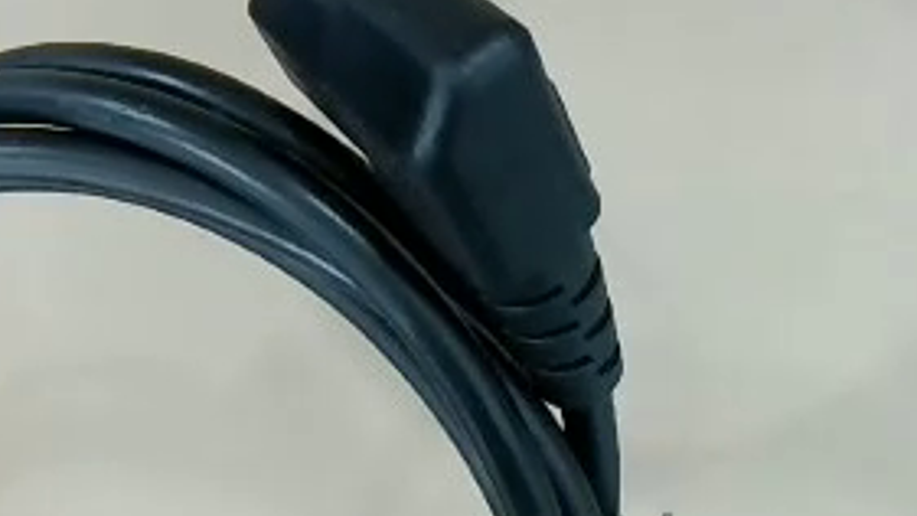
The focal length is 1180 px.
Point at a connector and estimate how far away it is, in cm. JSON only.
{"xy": [432, 83], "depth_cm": 9.8}
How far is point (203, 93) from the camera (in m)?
0.119
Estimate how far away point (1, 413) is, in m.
0.283
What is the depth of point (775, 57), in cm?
23.7
